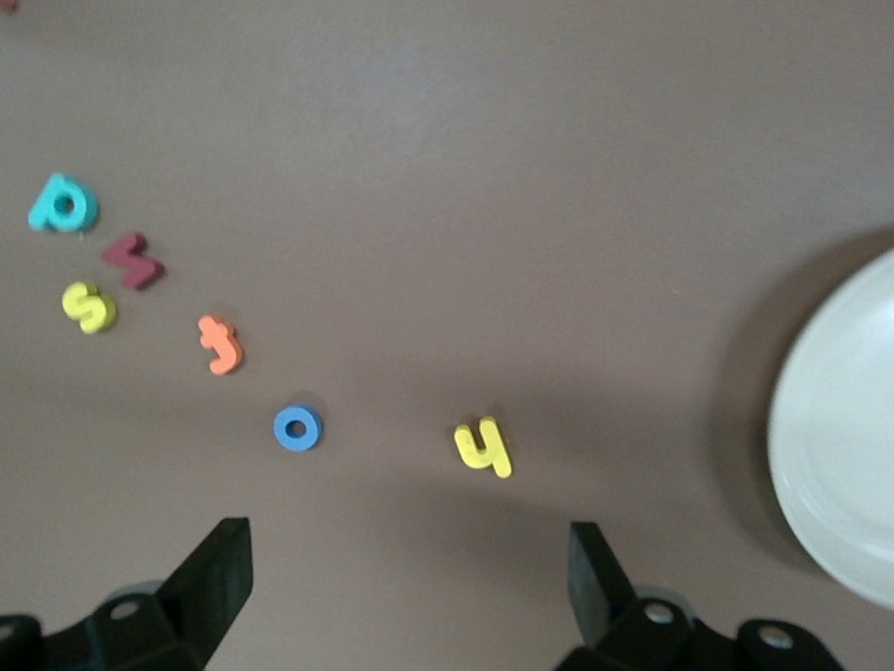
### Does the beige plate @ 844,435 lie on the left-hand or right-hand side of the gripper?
Hmm, right.

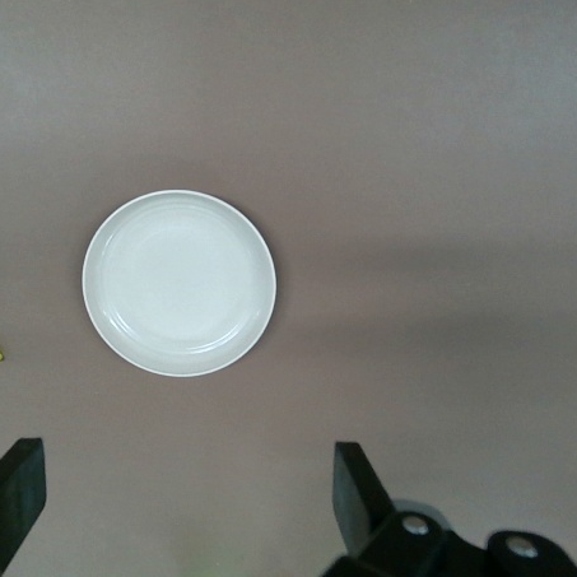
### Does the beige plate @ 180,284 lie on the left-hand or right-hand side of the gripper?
Hmm, left.

